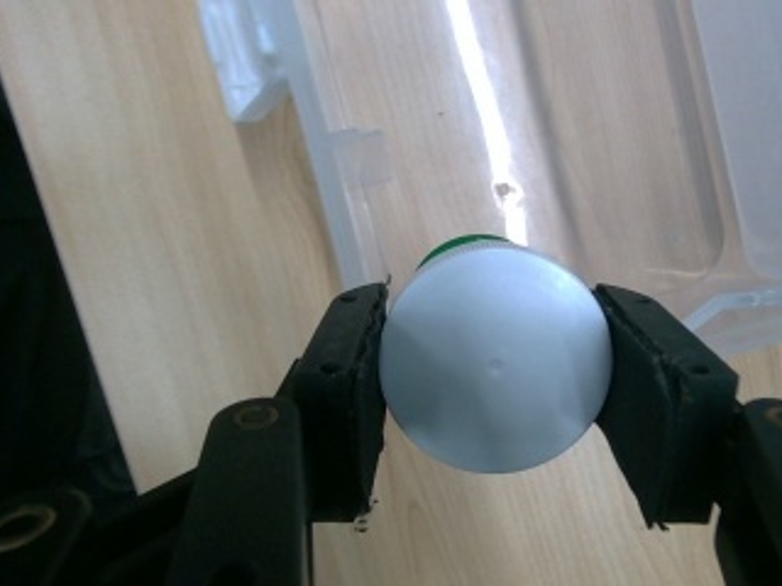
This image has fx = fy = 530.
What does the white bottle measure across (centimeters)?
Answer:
approximately 3.8 cm
